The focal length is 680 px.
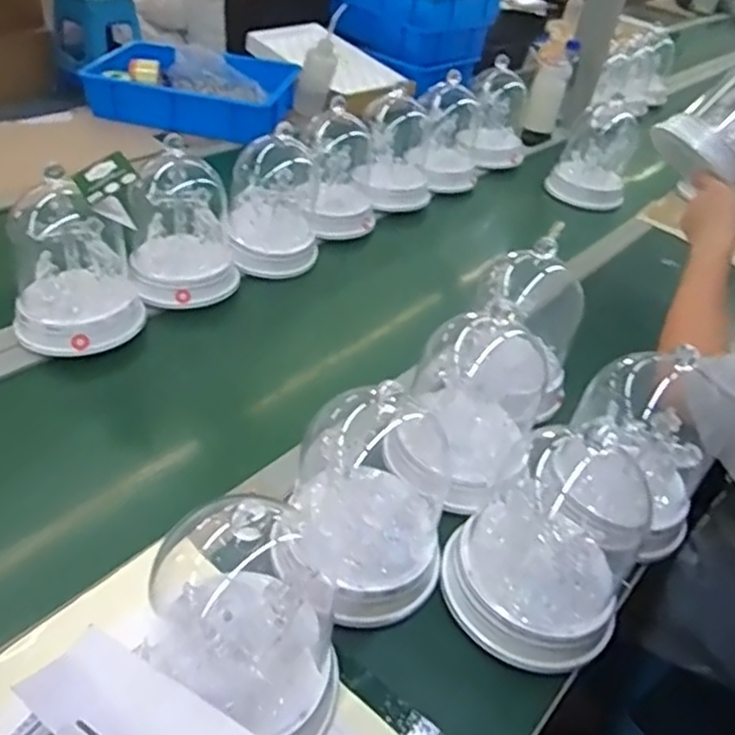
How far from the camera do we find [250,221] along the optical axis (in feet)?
3.32

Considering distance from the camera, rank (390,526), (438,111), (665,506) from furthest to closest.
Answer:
(438,111) → (665,506) → (390,526)

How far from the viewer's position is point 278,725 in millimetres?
482

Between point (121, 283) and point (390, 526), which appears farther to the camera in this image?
point (121, 283)

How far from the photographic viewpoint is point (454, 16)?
5.588 ft

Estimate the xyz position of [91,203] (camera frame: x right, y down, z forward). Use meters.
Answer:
(-0.302, -0.180, 0.722)

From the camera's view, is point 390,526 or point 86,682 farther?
point 390,526

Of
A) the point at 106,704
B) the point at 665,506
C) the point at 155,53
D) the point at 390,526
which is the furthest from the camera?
the point at 155,53

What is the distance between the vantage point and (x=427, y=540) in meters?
0.61

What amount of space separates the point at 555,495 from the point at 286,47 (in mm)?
1549

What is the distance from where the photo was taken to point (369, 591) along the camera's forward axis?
57.1 cm

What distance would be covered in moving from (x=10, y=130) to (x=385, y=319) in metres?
0.85

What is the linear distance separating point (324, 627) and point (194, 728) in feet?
0.43

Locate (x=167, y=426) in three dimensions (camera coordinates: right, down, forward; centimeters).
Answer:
(-25.8, 7.5, 86.8)

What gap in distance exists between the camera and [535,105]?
5.072ft

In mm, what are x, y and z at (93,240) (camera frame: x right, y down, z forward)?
(-341, -158, 824)

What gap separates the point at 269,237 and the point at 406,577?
59.6 cm

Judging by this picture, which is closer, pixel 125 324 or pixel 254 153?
pixel 125 324

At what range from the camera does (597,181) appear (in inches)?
54.83

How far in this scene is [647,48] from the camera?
75.47 inches

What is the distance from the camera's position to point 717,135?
3.228 ft

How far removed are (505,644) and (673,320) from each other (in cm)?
52.8

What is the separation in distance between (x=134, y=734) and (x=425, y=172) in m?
1.04
